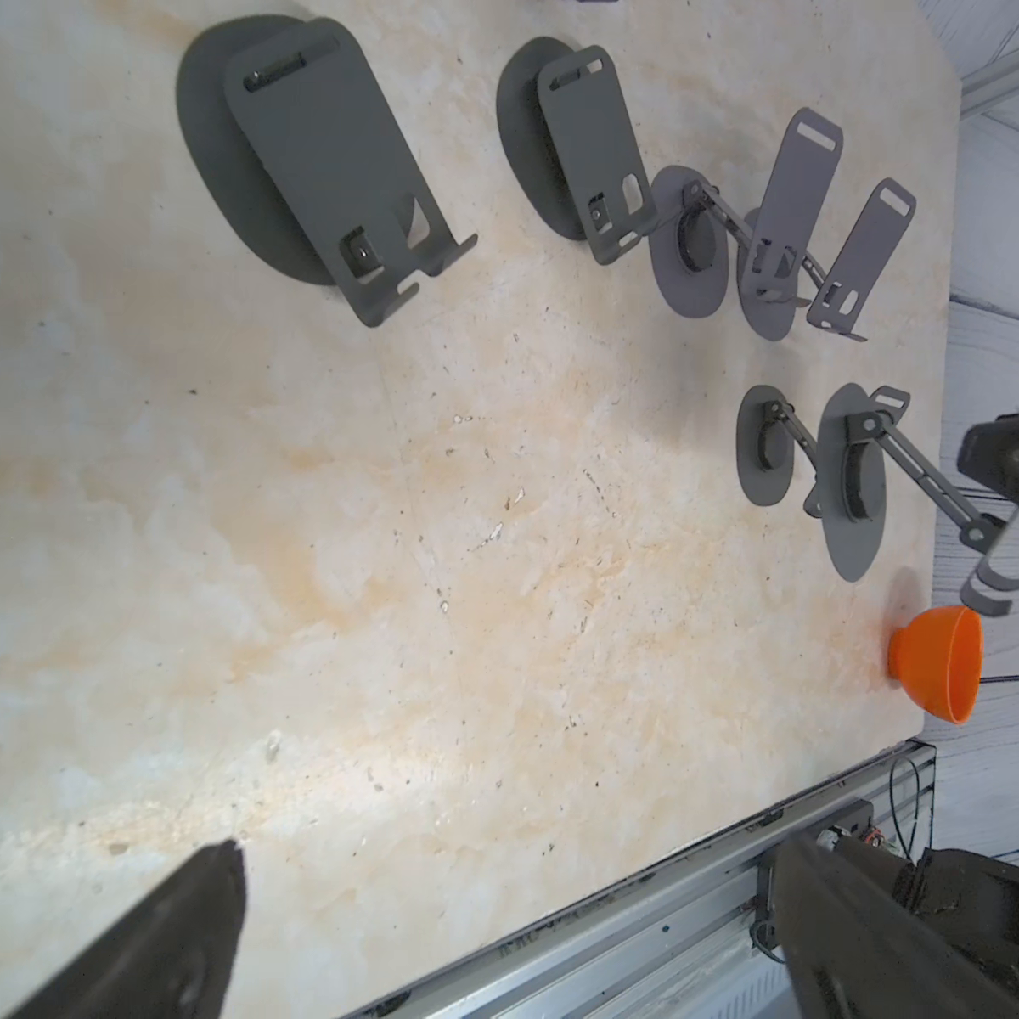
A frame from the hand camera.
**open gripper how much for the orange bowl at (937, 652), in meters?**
0.093 m

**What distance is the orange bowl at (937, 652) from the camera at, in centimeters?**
53.9 cm

